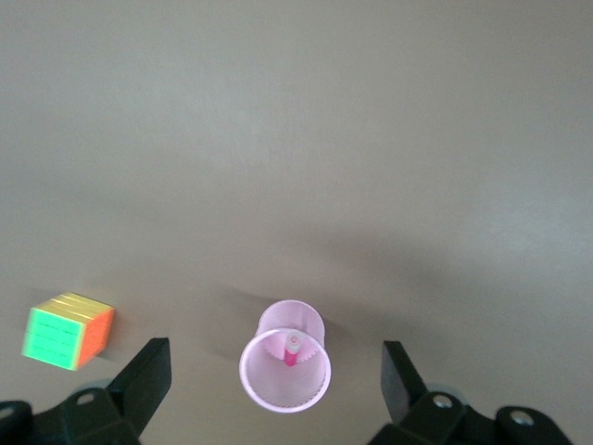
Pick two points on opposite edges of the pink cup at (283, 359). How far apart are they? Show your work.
Real size ~ 12.5 cm
Endpoints: (274, 303), (292, 412)
Apparent size = sqrt((292 - 274)**2 + (412 - 303)**2) = 110 px
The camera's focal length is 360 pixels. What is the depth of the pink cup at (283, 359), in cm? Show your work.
Depth = focal length * real size / apparent size = 360 * 12.5 / 110 = 40.9 cm
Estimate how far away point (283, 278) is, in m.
0.447
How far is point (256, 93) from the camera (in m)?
0.421
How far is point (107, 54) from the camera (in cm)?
42.2
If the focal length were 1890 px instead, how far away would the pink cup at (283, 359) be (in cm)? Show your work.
Depth = focal length * real size / apparent size = 1890 * 12.5 / 110 = 214.8 cm
